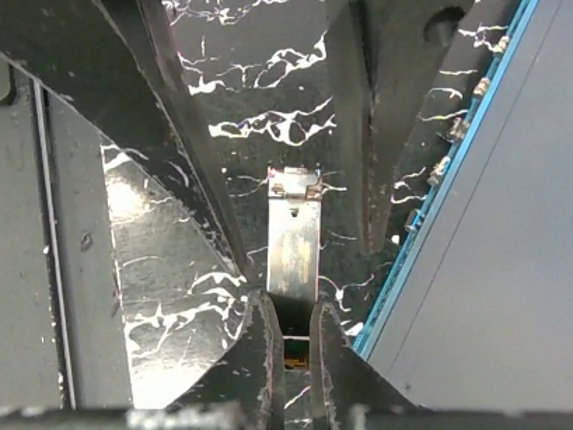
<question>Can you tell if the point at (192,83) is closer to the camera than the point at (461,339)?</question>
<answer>no</answer>
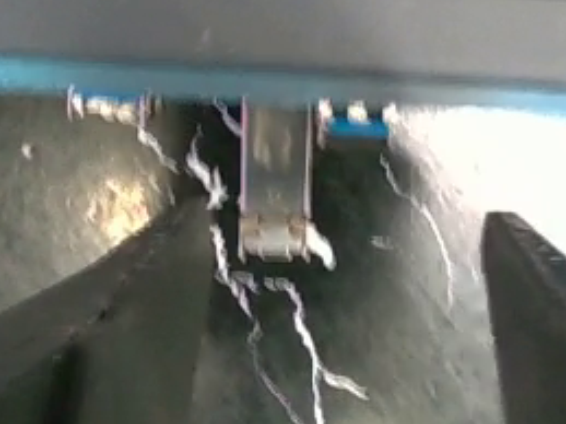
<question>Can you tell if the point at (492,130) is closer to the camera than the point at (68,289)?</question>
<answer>no</answer>
